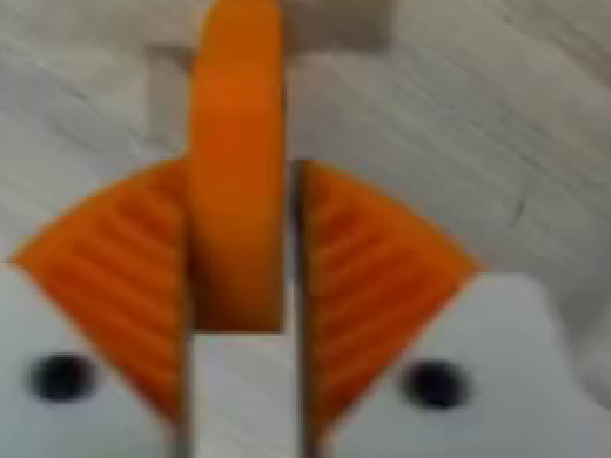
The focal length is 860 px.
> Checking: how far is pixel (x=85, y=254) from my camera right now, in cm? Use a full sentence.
Relative to the camera, pixel (x=85, y=254) sits at a depth of 16.9 cm.
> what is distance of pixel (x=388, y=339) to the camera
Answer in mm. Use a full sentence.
The depth of pixel (x=388, y=339) is 155 mm.
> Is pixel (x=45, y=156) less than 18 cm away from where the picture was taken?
no
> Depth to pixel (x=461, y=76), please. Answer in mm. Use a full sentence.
The range from the camera to pixel (x=461, y=76) is 242 mm.
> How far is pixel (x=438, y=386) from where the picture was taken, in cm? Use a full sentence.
Pixel (x=438, y=386) has a depth from the camera of 15.0 cm.
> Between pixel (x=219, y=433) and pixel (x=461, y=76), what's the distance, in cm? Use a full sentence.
The segment joining pixel (x=219, y=433) and pixel (x=461, y=76) has a length of 16.8 cm.
